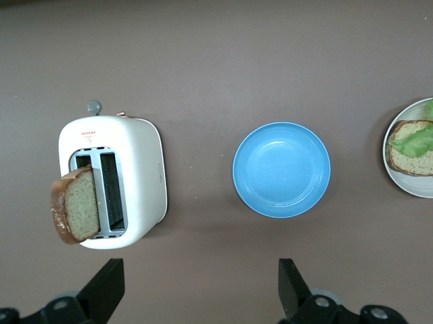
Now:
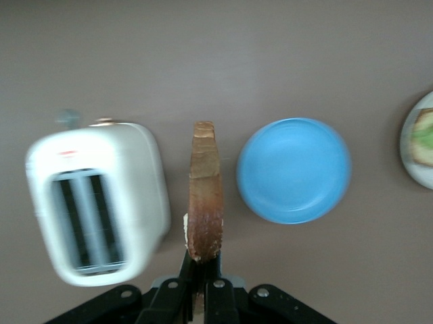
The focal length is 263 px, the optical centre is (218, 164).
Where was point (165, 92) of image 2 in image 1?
[174, 95]
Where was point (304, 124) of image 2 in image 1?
[292, 128]
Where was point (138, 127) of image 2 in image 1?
[149, 122]
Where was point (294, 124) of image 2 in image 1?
[284, 128]
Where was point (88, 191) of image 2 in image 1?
[104, 166]
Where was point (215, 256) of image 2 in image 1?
on the gripper
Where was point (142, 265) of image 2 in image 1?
[140, 234]
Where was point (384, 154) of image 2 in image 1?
[366, 160]
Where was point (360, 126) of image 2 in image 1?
[344, 133]
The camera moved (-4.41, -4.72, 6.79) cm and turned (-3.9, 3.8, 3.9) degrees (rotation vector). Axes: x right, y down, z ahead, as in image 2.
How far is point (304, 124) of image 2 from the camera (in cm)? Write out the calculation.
Same point in image 1: (292, 128)
Lens distortion: small
Corrected for the turn = (292, 128) rotated by (3.9, -3.8, -3.9) degrees = (271, 106)
Disparity in x = 271 - 304 = -33 px
Pixels from centre = 271 - 218 = 53 px
Depth = (focal length * move right - pixels from centre * move ahead) / disparity = (263 * (-4.41) - 53 * 6.79) / (-33) = (-1159.83 - 359.87) / (-33) = -1519.7 / (-33) = 46.1 cm
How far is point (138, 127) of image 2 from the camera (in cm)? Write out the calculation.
Same point in image 1: (149, 122)
Lens distortion: small
Corrected for the turn = (149, 122) rotated by (3.9, -3.8, -3.9) degrees = (126, 108)
Disparity in y = 108 - 127 = -19 px
Pixels from centre = 108 - 164 = -56 px
Depth = (focal length * move down - pixels from centre * move ahead) / disparity = (263 * (-4.72) - (-56) * 6.79) / (-19) = (-1241.36 - (-380.24)) / (-19) = -861.12 / (-19) = 45.3 cm
